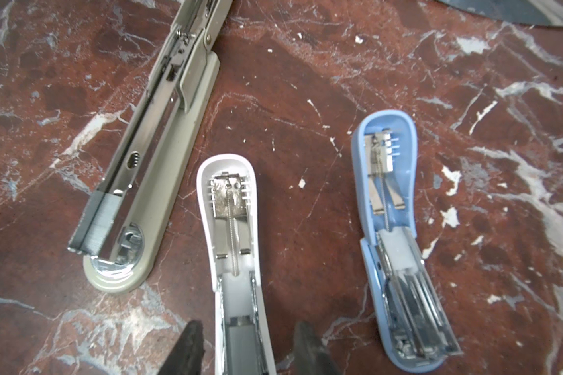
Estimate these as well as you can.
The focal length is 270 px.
Q1. Suppose this picture is shown in a mirrored, selfie-style preview. Does the opened white stapler at (236, 228) appear on the right or left side of the light blue stapler at (398, 236)?
A1. right

Q2. Looking through the wrist camera, on which side of the gripper would you find the long stapler at (153, 170): right or left?
A2. left

Q3. Swinging the camera to the left, is the light blue stapler at (398, 236) lost from view earlier or later than the middle of the current shot?
A3. earlier

Q4. Sliding the camera sideways to centre the long stapler at (153, 170), which way should it move, right or left?
A4. left

